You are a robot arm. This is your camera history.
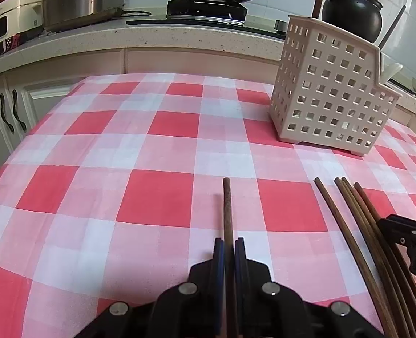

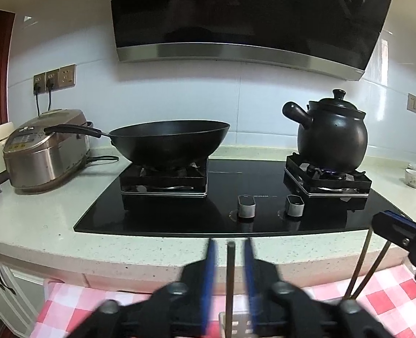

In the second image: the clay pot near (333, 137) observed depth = 50 centimetres
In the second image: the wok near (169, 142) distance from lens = 45 centimetres
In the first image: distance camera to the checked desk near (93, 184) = 18 centimetres
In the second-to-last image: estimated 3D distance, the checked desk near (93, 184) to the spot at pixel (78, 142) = 8 centimetres
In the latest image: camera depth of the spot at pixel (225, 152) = 85 centimetres
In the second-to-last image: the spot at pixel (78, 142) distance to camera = 22 centimetres
